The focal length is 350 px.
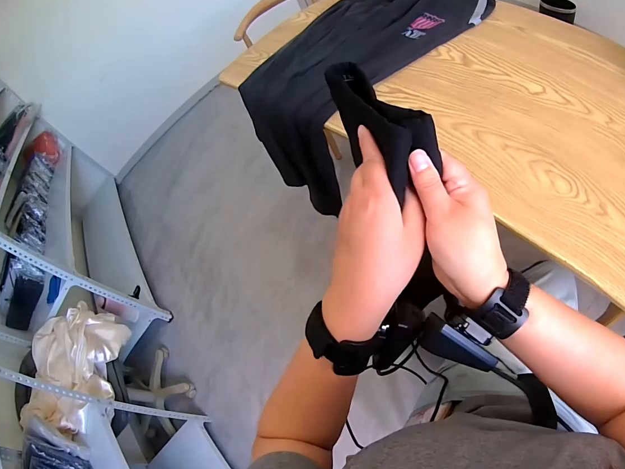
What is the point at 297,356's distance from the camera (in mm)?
303

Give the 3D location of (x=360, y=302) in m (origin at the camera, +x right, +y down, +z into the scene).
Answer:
(0.035, 0.050, 0.252)

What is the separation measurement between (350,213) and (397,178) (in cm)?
4.3

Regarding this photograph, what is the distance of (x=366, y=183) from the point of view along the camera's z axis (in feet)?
0.85

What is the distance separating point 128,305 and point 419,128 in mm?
1372

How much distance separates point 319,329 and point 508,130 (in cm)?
40.3

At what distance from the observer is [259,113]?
746mm

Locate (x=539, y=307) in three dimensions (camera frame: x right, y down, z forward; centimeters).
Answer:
(16.9, 5.2, 21.4)

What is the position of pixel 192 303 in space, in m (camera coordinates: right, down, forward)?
(-0.559, 0.286, 1.483)

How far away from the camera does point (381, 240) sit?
245 mm

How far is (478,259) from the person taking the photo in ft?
0.74

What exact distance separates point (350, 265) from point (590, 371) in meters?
0.21

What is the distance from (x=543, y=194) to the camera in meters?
0.37

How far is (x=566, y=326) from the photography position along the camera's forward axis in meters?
0.20

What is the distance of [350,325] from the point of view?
254 millimetres

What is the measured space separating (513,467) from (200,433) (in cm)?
115.6

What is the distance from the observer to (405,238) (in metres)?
0.25

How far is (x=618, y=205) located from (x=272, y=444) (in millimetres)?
508
